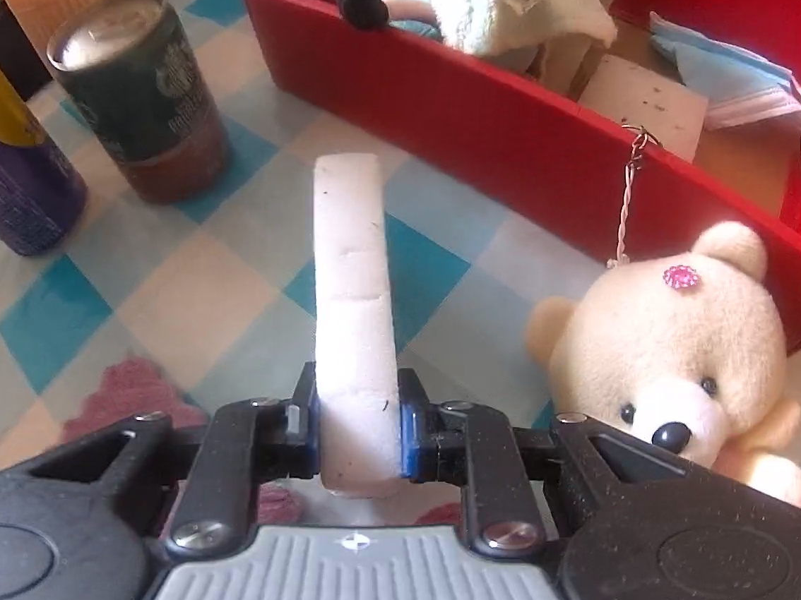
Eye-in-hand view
Question: Should I tell a person facing the camera to turn to their left from the blue face mask @ (730, 77) to find the dark green can @ (139, 99)?
Answer: no

Question: Which way, right or left in the camera view, would the white foam strip @ (352, 296) need to slide to close the horizontal gap with the cream teddy bear @ (674, 351)?
Answer: right

Question: Is the claim 'the cream teddy bear @ (674, 351) is not on the left side of the photo' correct?
Answer: yes

Question: If I tell you to grab whichever is farther right in the image, which do you take, the dark green can @ (139, 99) or the blue face mask @ (730, 77)?
Answer: the blue face mask

